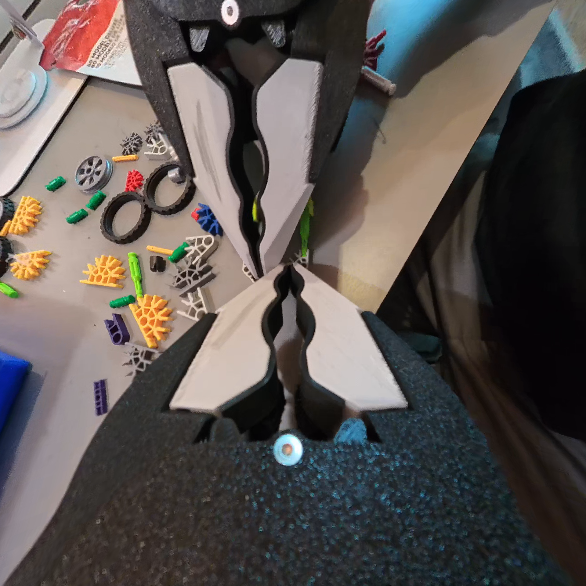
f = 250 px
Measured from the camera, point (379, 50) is 178 mm away.
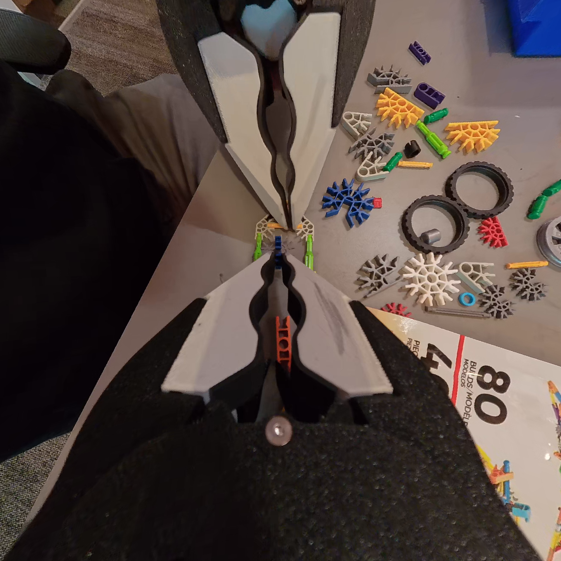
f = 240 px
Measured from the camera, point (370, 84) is 203 mm away.
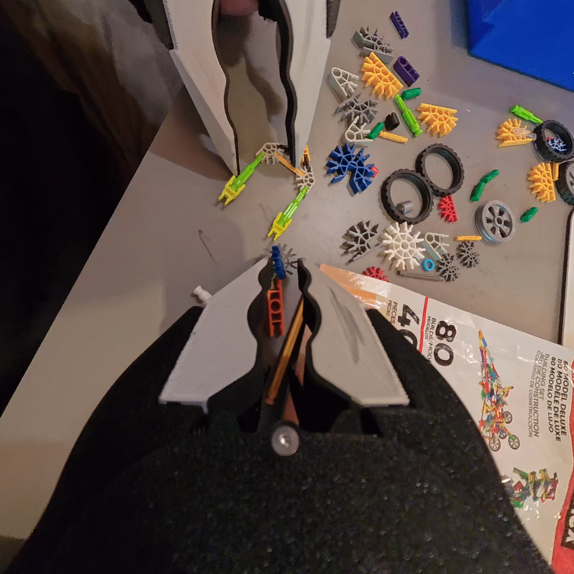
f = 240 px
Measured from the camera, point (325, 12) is 117 mm away.
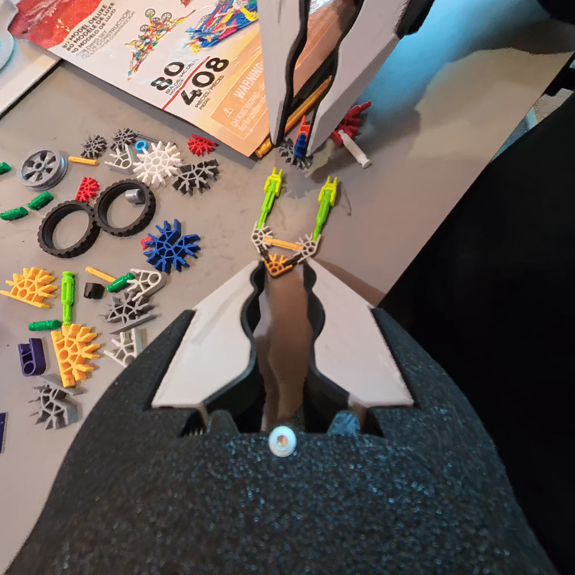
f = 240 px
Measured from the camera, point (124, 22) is 228 mm away.
